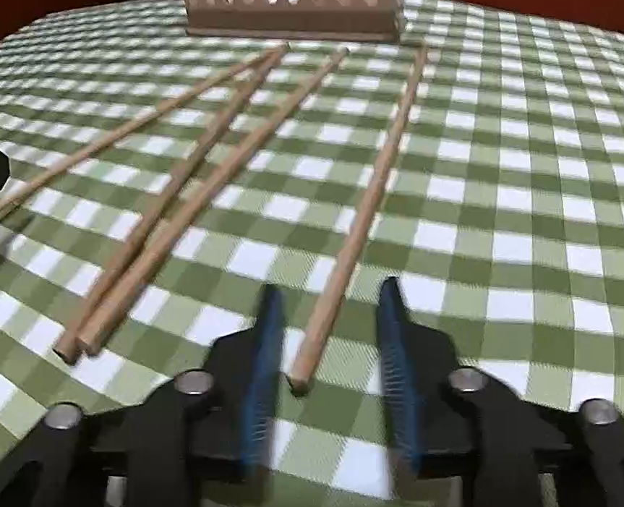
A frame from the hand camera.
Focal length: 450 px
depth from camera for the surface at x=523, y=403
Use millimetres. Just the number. 75
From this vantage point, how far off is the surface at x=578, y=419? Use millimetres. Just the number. 68
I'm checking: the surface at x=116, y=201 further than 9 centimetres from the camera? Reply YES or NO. YES.
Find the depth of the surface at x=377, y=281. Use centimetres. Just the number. 14.4
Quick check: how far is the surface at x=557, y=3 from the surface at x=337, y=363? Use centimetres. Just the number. 65.0
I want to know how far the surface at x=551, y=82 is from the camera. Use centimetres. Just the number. 23.7
